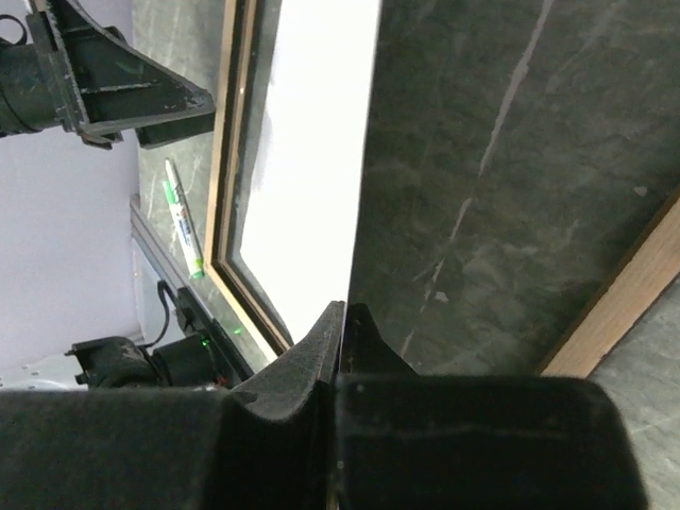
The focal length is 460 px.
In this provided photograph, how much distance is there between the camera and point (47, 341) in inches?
30.37

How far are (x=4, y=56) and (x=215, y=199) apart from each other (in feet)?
0.615

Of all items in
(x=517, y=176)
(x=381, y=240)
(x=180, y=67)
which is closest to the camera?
(x=517, y=176)

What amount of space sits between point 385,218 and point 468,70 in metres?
0.102

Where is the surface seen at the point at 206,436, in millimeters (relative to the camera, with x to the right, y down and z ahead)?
(-9, 12, 32)

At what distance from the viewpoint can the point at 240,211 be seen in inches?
17.39

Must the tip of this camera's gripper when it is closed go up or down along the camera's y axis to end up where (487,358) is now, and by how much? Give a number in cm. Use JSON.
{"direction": "down", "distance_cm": 3.9}

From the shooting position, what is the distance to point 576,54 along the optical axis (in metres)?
0.179

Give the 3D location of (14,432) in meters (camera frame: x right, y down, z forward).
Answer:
(-0.022, 0.012, 0.033)

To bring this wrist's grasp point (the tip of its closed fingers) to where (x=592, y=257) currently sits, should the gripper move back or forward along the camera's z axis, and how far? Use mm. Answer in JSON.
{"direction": "forward", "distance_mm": 43}

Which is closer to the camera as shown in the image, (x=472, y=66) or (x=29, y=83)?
(x=472, y=66)

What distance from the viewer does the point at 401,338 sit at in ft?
0.993

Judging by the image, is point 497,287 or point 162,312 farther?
point 162,312

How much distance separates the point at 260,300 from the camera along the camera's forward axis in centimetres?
44.9

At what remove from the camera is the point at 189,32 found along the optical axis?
1.454 ft

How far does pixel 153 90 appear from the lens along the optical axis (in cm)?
31.5

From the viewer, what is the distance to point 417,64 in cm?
24.2

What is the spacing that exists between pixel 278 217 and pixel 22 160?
1.358 feet

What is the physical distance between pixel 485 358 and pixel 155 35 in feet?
1.583

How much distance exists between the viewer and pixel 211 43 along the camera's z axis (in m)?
0.413

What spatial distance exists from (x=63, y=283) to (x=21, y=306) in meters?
0.062

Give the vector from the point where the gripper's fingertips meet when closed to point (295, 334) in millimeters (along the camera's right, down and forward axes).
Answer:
(-41, 51, 257)

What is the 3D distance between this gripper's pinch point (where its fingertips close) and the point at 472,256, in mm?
116

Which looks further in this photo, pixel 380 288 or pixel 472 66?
pixel 380 288

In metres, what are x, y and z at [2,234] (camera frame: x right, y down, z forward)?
(-0.444, -0.027, 0.631)

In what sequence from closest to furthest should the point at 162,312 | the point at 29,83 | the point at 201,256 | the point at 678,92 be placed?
1. the point at 678,92
2. the point at 29,83
3. the point at 201,256
4. the point at 162,312

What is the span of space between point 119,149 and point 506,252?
0.604 metres
